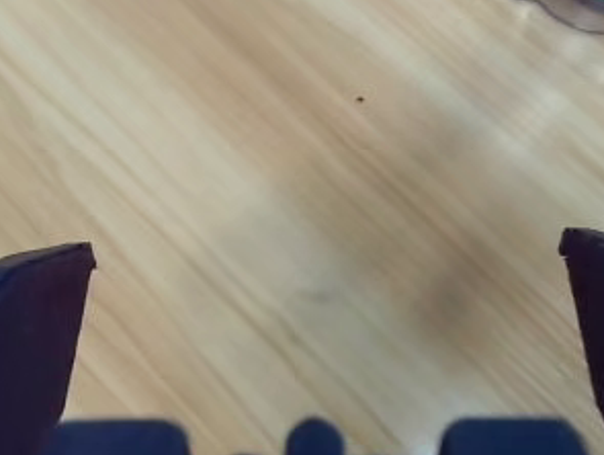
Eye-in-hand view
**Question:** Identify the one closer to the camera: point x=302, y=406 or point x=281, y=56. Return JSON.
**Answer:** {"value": "point x=302, y=406"}

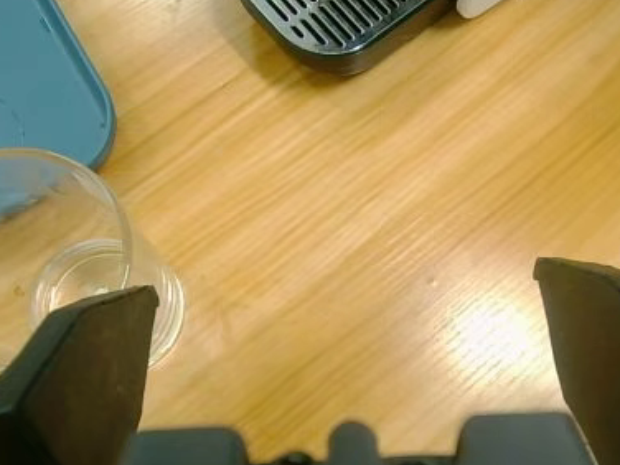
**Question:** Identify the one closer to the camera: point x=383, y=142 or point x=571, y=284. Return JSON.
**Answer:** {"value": "point x=571, y=284"}

